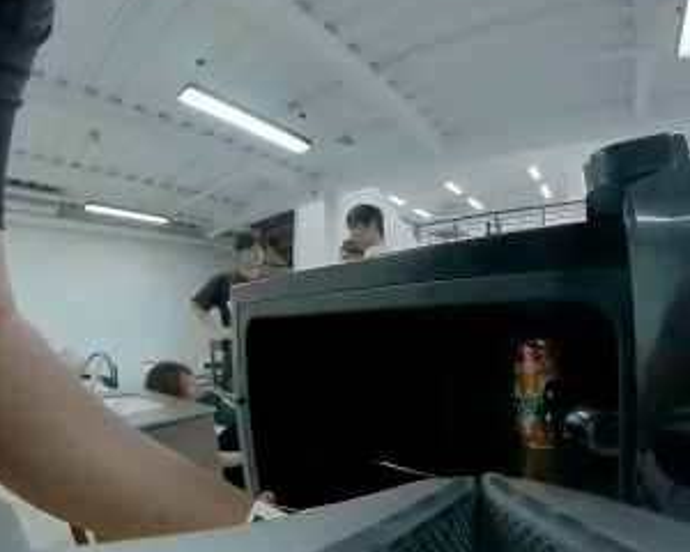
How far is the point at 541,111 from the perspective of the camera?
9.583 feet

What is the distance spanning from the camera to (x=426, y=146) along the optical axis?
3543 mm

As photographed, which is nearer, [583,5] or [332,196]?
[583,5]

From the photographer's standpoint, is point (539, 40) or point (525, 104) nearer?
point (539, 40)

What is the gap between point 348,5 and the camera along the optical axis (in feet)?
7.060

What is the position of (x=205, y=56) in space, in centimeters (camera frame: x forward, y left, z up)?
(272.5, 123.1, 174.6)

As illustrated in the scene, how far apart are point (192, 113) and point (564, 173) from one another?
4257 mm

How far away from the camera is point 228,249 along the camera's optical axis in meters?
6.650

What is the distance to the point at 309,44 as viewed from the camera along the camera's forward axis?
241.7 centimetres

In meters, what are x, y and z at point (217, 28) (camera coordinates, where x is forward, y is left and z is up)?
(2.420, 1.057, 1.788)

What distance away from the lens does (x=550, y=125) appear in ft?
9.617

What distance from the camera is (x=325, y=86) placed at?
3.067 meters

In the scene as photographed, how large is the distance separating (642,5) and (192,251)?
22.168 ft

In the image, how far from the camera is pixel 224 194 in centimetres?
543.7

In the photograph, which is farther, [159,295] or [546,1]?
[159,295]

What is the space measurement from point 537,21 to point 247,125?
2.470 meters

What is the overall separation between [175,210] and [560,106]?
5587mm

